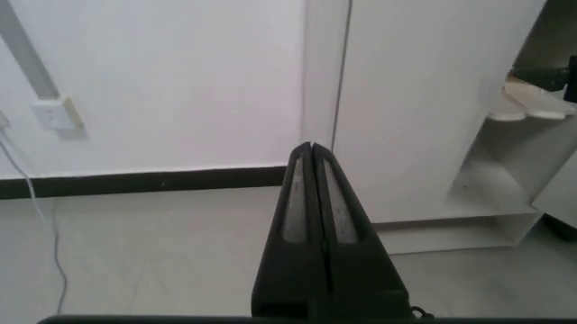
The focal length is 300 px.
What is the Euclidean distance between pixel (28, 193) and the cabinet near (415, 107) (millimeters)? A rough figure will do.

1063 millimeters.

What is the Euclidean distance between pixel (96, 136) and pixel (316, 133) (millimeters)? A rough figure will do.

602 millimeters.

What is the Euclidean distance between pixel (131, 138) and pixel (25, 257) (millimeters)? A rough figure will do.

405 millimeters.

What is the Euclidean distance between pixel (443, 82) and pixel (51, 176) (millimeters)? A rough figure will do.

1016 millimeters.

In this picture, how far from the camera is pixel (316, 133) (millimeters)? A rough figure will do.

598 millimeters.

How much distance separates the camera from pixel (28, 193) (millimeters)? A rough figure will do.

863 millimeters.

